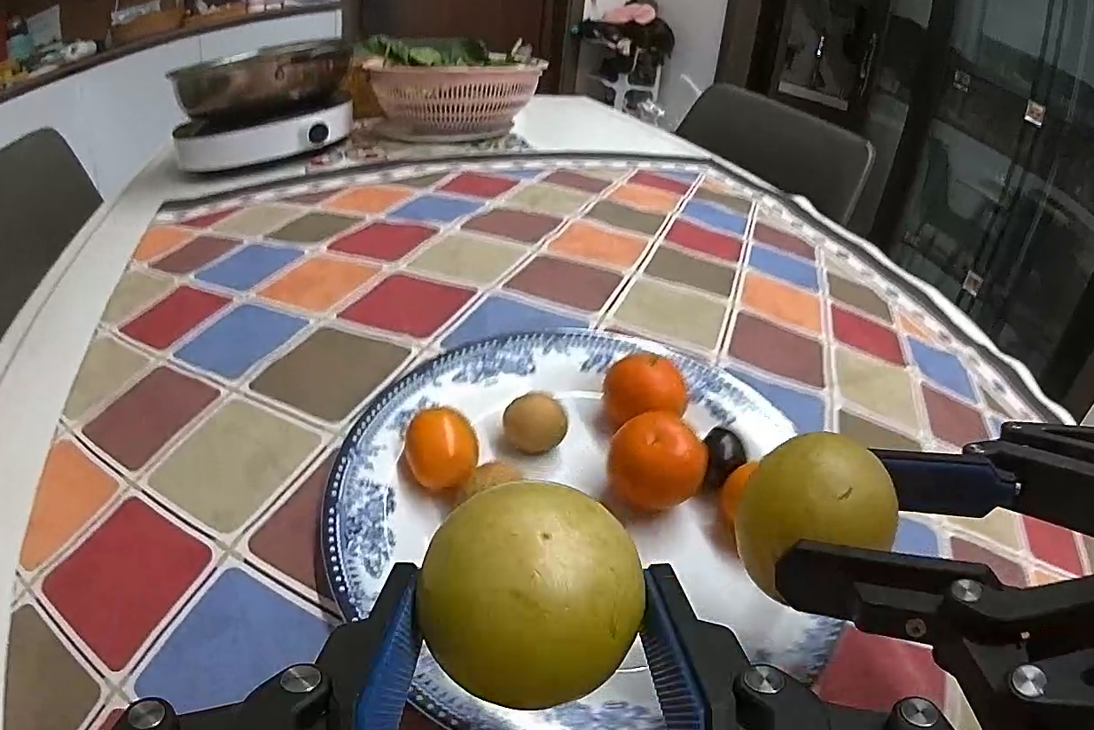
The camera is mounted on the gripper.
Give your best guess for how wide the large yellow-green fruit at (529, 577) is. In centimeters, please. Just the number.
4.2

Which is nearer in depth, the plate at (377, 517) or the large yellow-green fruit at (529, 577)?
large yellow-green fruit

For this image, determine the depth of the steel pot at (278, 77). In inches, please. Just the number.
18.5

